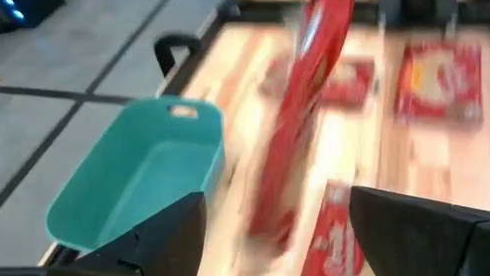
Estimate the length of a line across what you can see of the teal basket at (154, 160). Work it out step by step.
True size ≈ 20.8 cm
Edge pixels: (56, 199), (222, 130)
Apparent size = sqrt((222 - 56)^2 + (199 - 130)^2) = 180 px
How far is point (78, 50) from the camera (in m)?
2.33
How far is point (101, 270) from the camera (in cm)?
5.9
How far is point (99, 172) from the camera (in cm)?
39.1
